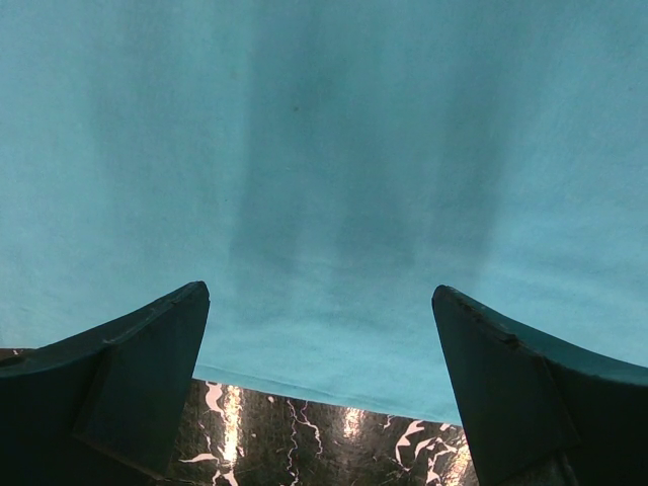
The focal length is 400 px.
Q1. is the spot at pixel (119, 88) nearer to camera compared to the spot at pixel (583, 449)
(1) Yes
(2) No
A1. 2

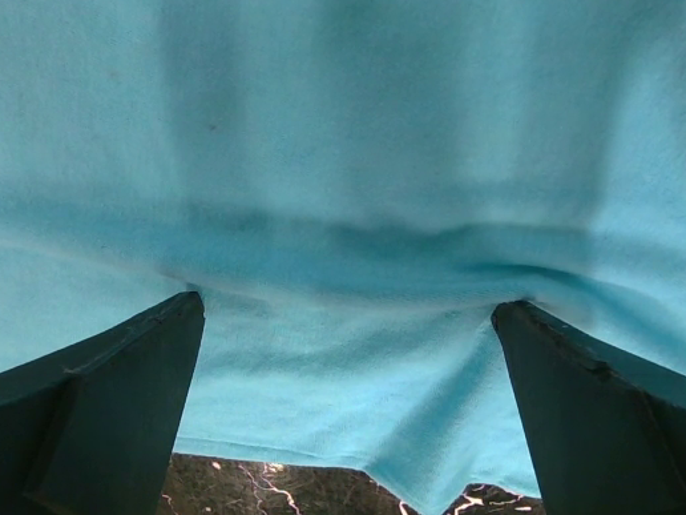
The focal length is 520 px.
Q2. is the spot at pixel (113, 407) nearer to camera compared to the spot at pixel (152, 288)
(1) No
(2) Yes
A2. 2

